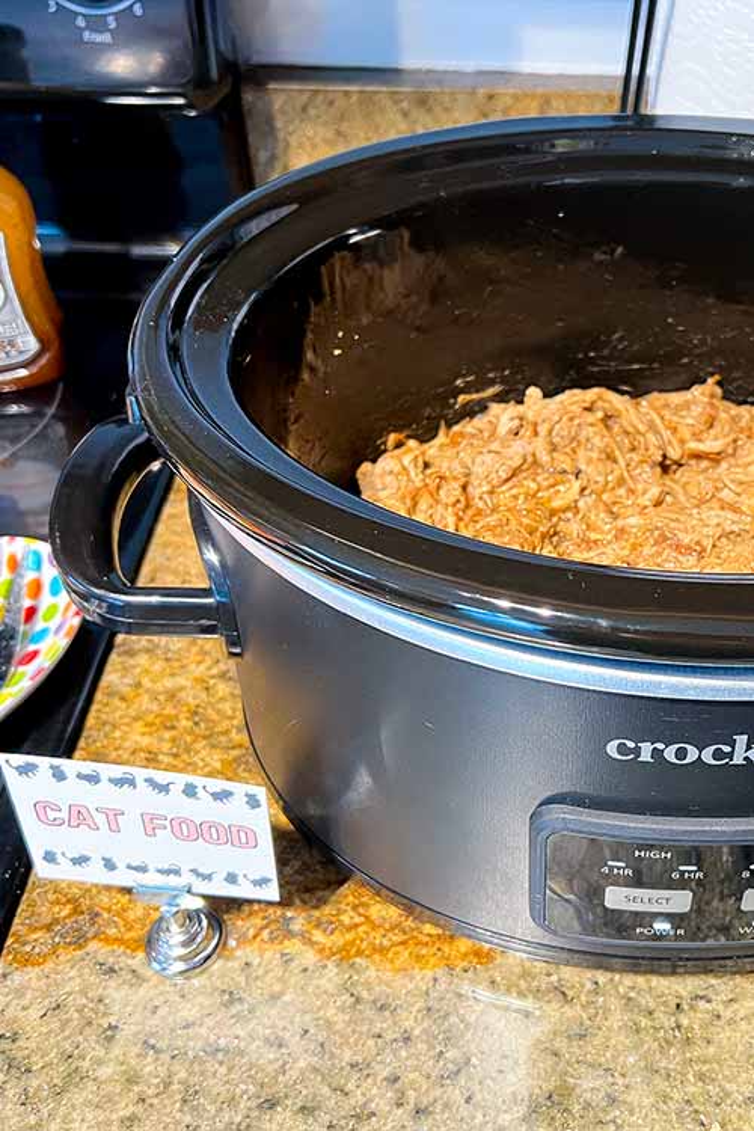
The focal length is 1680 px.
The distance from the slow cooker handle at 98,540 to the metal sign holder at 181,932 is 0.174 m.
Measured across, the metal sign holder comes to 0.034 m.
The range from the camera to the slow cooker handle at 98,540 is 0.674 m.
